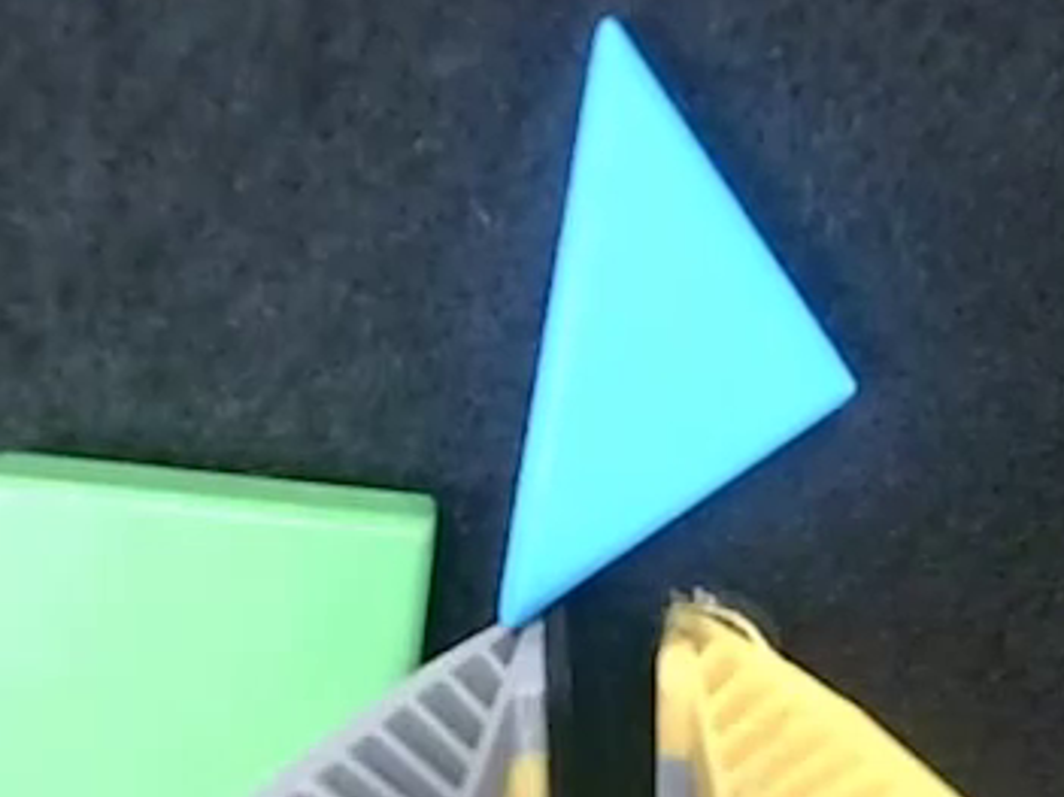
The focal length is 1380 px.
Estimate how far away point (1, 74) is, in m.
0.105
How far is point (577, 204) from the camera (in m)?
0.105
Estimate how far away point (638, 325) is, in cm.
10.6
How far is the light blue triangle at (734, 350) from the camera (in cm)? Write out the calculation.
Real span: about 2.5 cm
Edge pixels: (542, 318), (850, 370)
Span in pixels = sqrt((850 - 542)^2 + (370 - 318)^2) = 312 px
Depth = focal length * real span / span in pixels = 1380 * 2.5 / 312 = 11.1 cm
